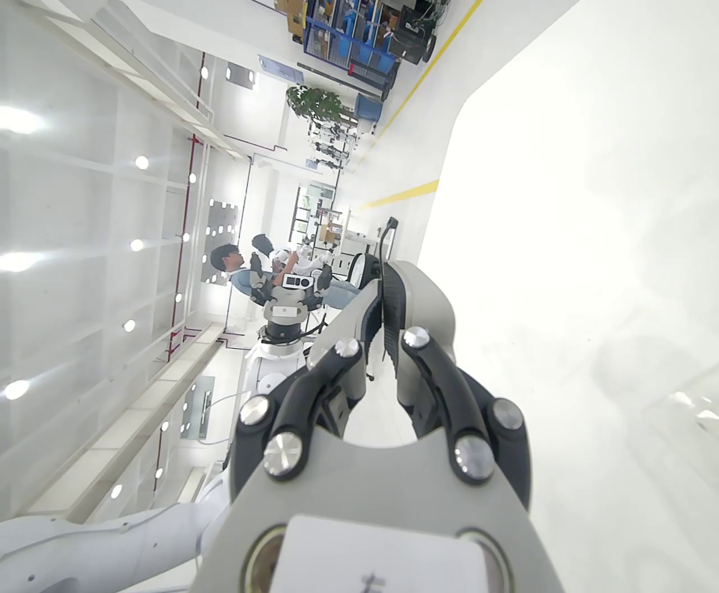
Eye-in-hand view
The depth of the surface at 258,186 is 21.9 feet.
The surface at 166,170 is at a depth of 17.3 feet.
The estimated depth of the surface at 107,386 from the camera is 14.7 feet.
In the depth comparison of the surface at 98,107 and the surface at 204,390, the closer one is the surface at 98,107.
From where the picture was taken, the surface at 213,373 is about 20.4 feet away.
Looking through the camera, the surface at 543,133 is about 1.0 feet away.
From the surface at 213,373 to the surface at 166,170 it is 15.5 feet.
